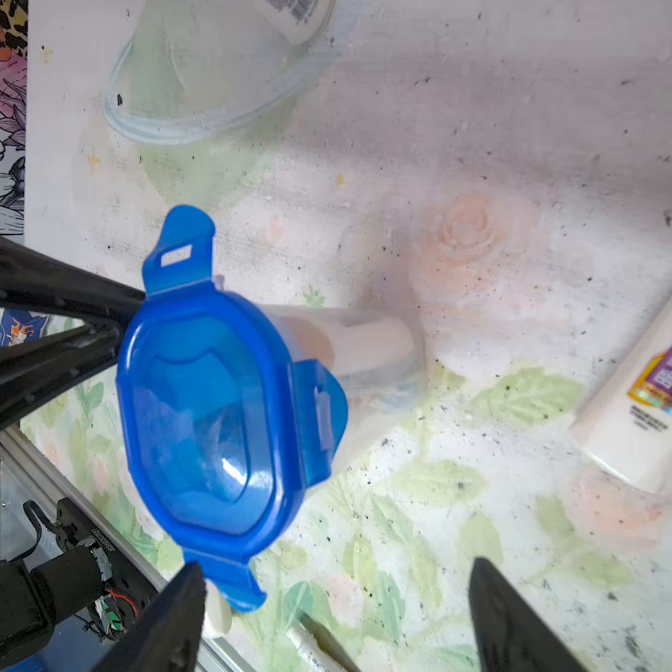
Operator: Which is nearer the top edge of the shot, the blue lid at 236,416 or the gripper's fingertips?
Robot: the blue lid at 236,416
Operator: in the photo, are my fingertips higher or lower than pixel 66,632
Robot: higher
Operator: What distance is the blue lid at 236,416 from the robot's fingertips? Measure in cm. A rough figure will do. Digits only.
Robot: 5
